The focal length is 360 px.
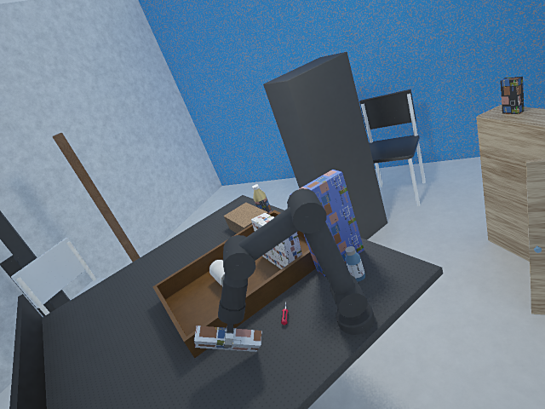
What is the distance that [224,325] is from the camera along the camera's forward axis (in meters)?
1.127

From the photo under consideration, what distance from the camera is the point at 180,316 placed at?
4.249 feet

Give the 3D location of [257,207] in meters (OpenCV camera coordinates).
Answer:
(-0.071, 0.014, 1.715)

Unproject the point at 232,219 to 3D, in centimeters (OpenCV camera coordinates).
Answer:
(-18.8, 6.9, 167.1)

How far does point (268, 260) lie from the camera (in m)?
1.398

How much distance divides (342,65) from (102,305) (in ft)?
6.353

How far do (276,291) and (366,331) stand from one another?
0.344 m

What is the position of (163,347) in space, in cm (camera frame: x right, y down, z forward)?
(-36.3, 47.3, 119.1)

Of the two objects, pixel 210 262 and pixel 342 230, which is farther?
pixel 210 262

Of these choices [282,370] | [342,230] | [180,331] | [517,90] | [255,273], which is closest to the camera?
[282,370]

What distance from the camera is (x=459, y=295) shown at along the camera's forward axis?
2044 mm

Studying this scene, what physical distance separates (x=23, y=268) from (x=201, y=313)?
1737mm

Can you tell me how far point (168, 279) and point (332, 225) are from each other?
0.688 metres

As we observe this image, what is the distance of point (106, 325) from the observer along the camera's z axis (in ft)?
4.638

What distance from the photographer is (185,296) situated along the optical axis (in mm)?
1397

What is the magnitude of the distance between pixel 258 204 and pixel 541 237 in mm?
1257

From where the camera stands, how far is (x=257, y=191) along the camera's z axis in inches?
66.15

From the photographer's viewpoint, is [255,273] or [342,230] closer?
[342,230]

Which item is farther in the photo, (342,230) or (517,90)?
(517,90)

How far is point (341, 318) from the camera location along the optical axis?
0.991 metres

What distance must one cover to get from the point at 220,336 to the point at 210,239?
0.845 m

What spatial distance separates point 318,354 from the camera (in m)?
0.956

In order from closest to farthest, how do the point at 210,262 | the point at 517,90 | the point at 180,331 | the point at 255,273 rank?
the point at 180,331 → the point at 255,273 → the point at 210,262 → the point at 517,90
